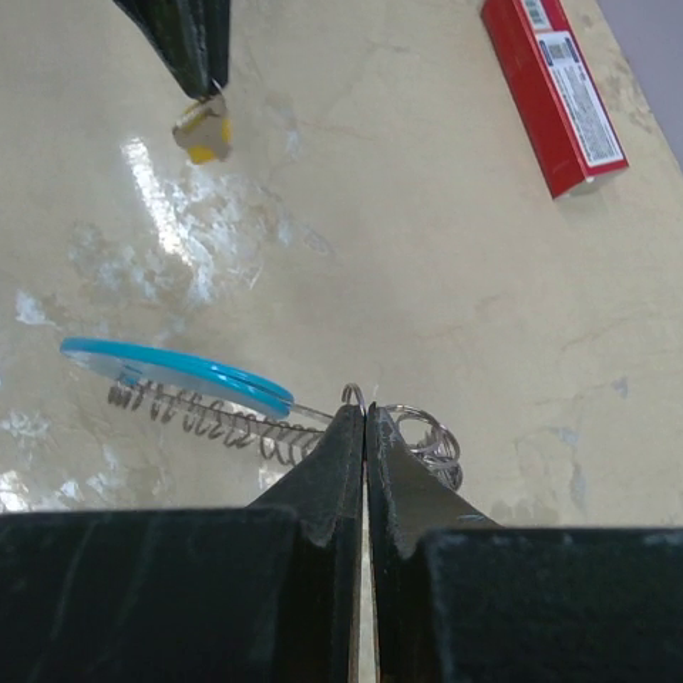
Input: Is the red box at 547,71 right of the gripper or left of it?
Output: right
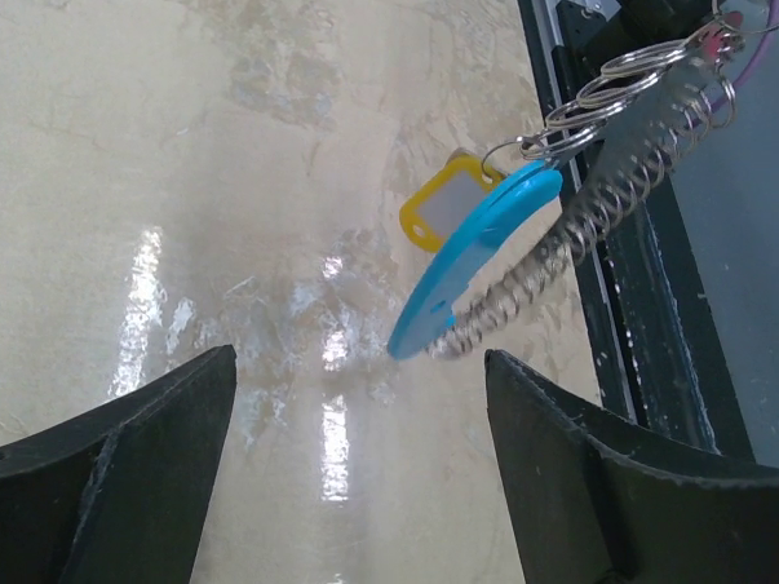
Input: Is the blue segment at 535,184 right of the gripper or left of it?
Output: right
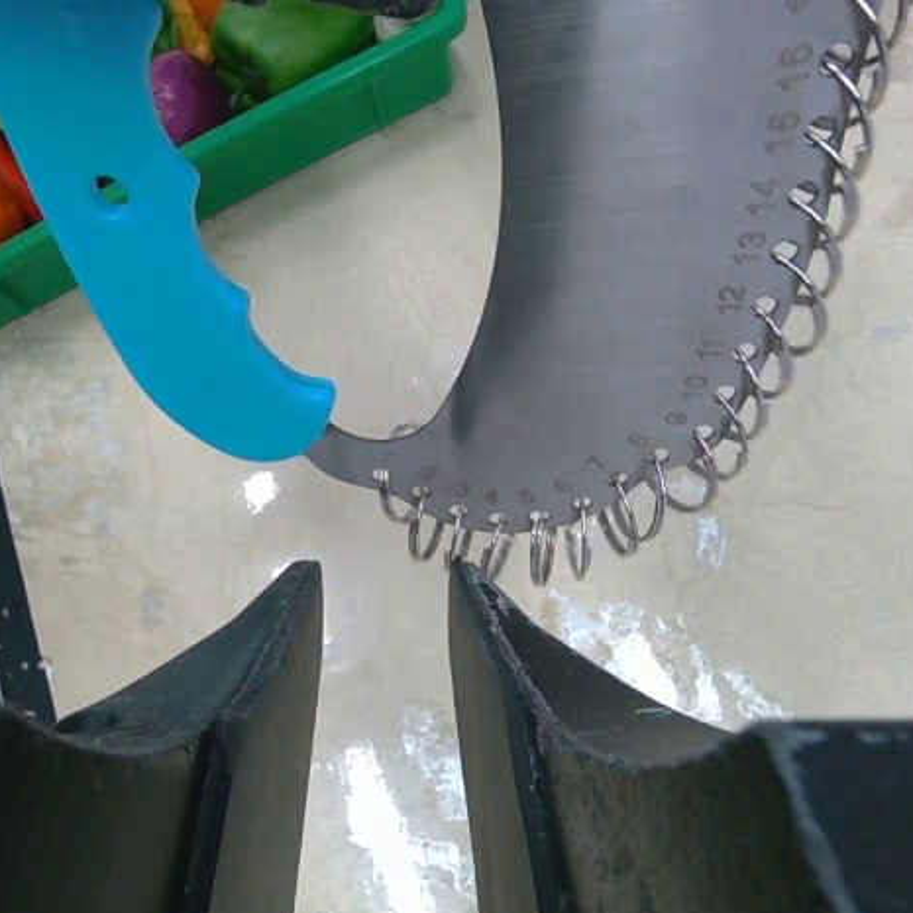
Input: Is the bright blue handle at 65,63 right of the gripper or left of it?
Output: left
